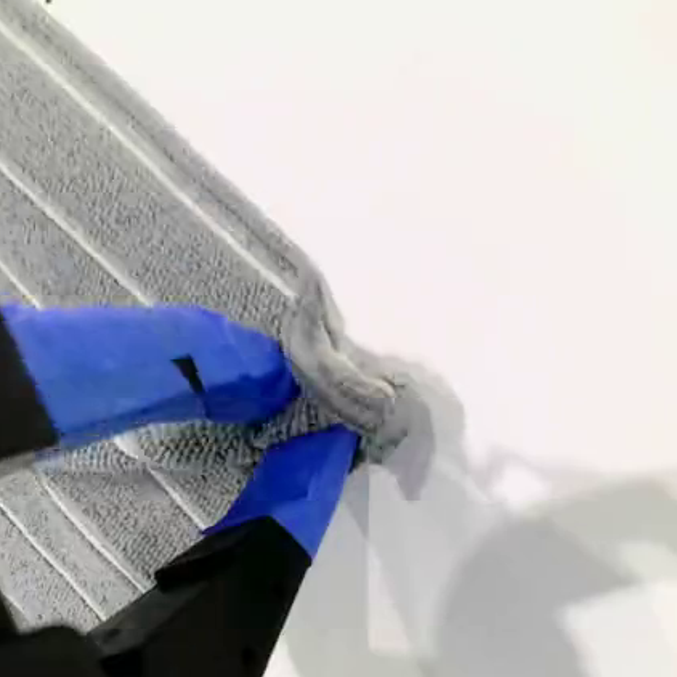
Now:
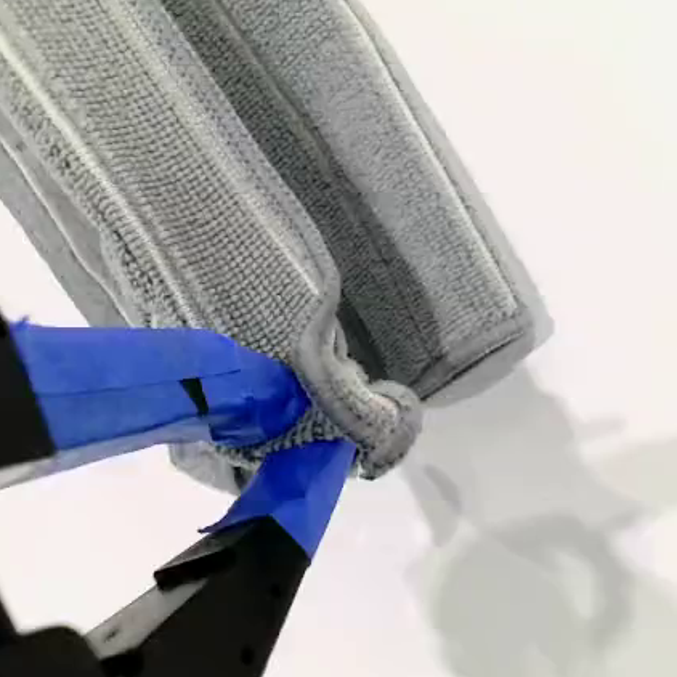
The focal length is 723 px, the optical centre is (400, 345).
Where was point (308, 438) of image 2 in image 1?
moved
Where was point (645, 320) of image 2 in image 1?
out of view
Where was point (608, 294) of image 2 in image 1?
out of view
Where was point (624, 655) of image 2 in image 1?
out of view
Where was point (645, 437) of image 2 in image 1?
out of view
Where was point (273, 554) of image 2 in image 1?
on the gripper
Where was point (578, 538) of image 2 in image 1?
out of view
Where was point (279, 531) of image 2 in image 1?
on the gripper
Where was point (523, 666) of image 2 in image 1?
out of view
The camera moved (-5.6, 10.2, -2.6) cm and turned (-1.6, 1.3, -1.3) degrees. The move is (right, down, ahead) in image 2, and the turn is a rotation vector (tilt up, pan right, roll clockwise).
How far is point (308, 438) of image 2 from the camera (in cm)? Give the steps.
Match in image 1: it moved, so can't triangulate
Estimated depth ≈ 13.6 cm
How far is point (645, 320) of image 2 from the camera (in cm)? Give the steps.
Match in image 1: out of view, so can't triangulate
Estimated depth ≈ 17.2 cm
